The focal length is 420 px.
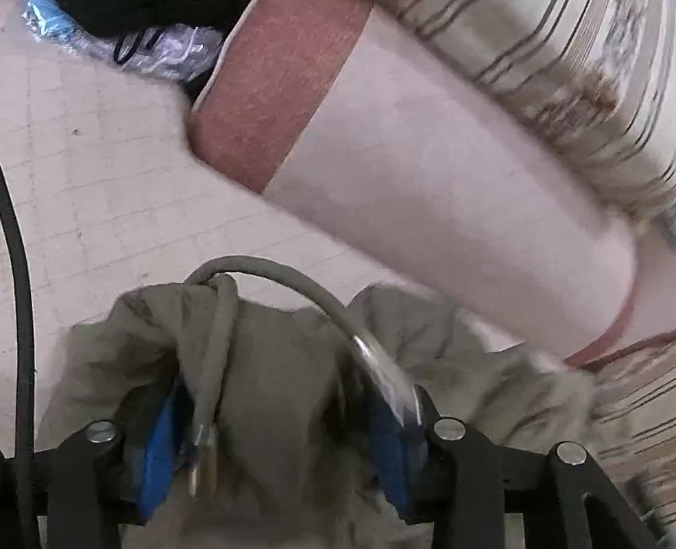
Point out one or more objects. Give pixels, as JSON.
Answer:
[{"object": "grey drawstring cord", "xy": [278, 274]}, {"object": "crinkled clear plastic bag", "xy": [171, 53]}]

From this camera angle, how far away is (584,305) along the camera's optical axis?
607 millimetres

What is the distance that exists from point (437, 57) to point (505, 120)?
4.62 inches

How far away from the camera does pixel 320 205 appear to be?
1.498 feet

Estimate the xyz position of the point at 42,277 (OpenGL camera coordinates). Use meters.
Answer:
(-0.213, -0.007, -0.252)

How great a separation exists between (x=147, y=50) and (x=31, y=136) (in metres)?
0.159

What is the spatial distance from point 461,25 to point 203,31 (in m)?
0.272

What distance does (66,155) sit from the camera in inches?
11.44

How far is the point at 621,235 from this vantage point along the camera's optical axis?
63.2 centimetres

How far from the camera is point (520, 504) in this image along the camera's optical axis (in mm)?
72

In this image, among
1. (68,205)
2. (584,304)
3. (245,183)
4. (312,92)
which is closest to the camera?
(68,205)

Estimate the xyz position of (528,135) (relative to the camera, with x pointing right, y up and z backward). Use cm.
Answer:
(24.8, 16.9, -47.7)

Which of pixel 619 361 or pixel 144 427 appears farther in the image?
pixel 619 361

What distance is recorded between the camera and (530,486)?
0.235ft

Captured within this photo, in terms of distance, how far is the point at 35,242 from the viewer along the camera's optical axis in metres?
0.255

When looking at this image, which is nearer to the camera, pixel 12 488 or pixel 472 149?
pixel 12 488

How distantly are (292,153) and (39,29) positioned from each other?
0.302m

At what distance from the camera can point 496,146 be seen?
450 mm
